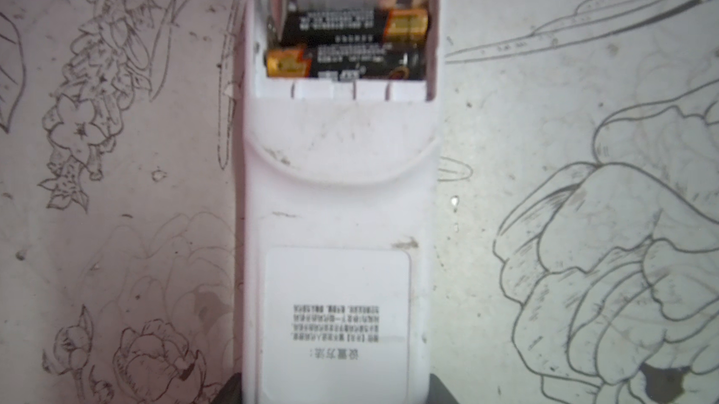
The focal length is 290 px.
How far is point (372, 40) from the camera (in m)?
0.081
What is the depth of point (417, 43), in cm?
8.1
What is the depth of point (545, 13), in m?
0.094
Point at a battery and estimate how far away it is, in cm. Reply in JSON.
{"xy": [338, 62], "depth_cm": 8.0}
